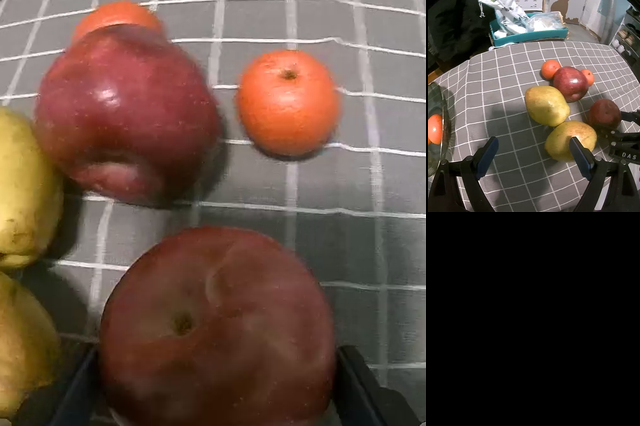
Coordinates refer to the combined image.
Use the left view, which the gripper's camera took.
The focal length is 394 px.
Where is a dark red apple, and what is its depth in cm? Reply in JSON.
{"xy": [215, 344], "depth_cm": 8.6}
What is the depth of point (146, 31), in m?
0.12
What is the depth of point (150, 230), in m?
0.17
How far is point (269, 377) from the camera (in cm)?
8.4
